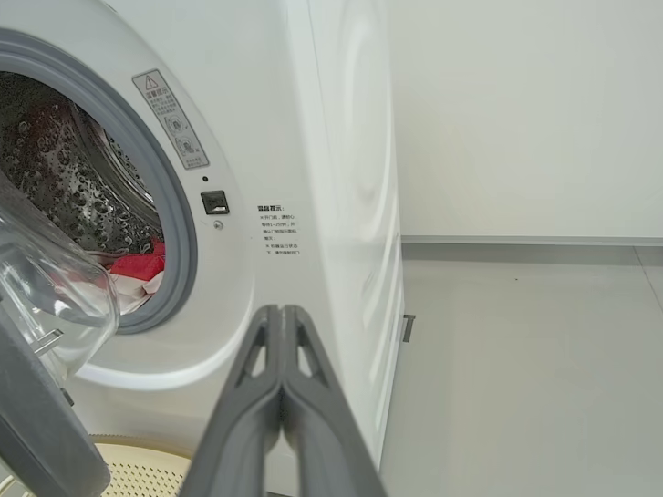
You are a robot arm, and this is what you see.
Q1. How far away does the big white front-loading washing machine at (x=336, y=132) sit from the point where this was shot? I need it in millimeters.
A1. 393 mm or so.

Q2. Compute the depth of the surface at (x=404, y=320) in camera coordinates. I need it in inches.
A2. The depth is 35.6 in.

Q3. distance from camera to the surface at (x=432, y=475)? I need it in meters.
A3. About 0.602 m from the camera.

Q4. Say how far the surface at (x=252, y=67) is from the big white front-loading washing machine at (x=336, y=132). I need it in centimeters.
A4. Roughly 9.9 cm in a straight line.

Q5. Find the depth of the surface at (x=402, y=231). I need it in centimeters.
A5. Its depth is about 99.4 cm.

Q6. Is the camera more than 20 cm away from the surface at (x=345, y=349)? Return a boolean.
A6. true

